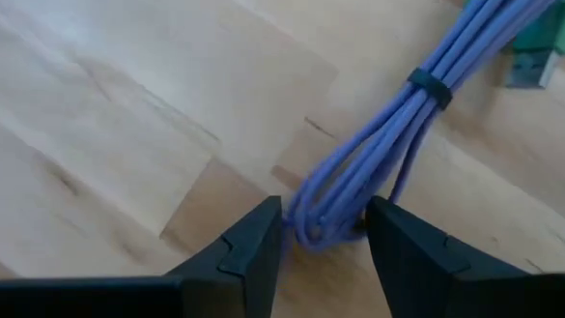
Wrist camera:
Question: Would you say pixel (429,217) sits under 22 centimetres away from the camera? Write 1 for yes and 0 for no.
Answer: 1

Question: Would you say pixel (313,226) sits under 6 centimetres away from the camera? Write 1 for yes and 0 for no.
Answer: 0

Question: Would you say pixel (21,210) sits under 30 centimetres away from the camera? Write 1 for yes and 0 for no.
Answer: 1

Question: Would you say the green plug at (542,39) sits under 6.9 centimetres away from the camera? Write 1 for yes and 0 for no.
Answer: 0

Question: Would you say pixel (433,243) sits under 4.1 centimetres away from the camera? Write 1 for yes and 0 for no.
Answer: 0

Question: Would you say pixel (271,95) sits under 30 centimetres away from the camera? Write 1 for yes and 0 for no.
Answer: 1

